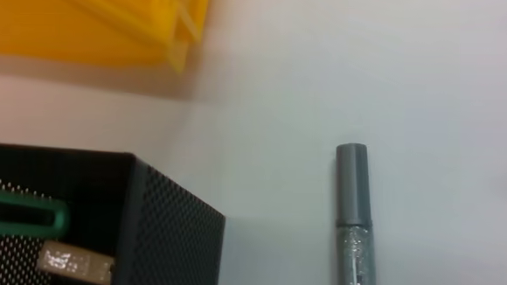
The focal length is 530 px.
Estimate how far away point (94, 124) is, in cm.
24.1
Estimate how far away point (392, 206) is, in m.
0.209
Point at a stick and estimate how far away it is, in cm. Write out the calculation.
Position in the image: (357, 268)
Opposite edges: (337, 272), (375, 270)
Size in the image = sqrt((375 - 337)^2 + (272 - 270)^2) = 38 px
Physical size: about 1.4 cm
Depth = focal length * physical size / size in the image = 530 * 1.4 / 38 = 19.5 cm
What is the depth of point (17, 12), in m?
0.194
